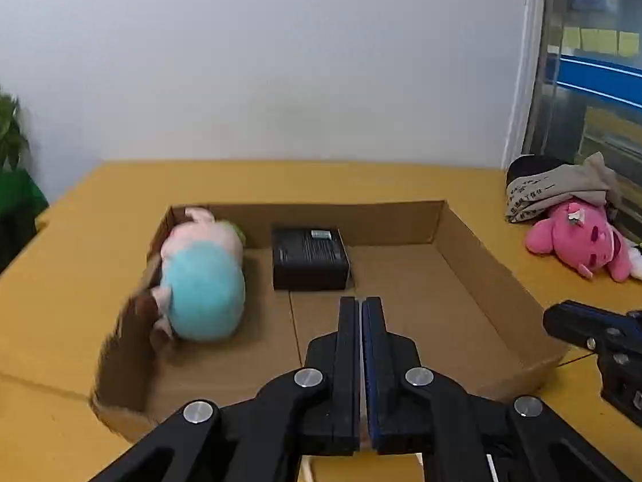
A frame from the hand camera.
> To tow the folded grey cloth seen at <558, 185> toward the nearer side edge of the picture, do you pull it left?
No.
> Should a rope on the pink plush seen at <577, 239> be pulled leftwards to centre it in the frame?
Yes.
